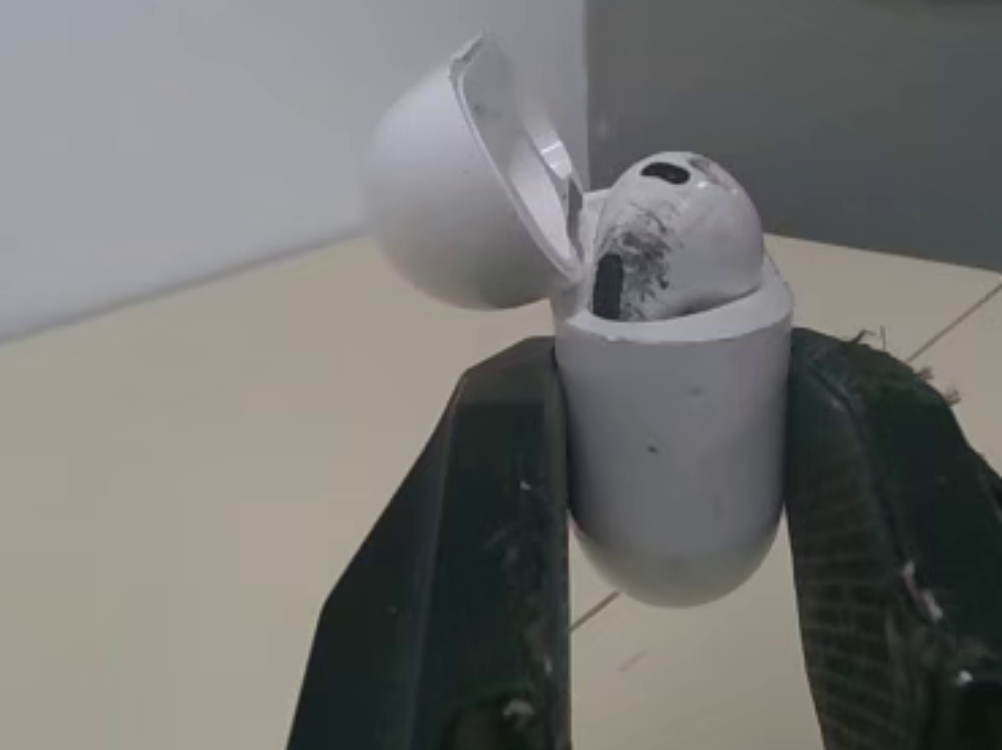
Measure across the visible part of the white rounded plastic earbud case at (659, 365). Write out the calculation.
Physical size ≈ 4.7 cm
Edges: (453, 58), (773, 534)
Size in pixels = √((773 − 453)² + (534 − 58)²) = 574 px
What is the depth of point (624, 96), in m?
0.885
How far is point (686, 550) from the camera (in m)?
0.086
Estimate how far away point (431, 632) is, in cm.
6.2
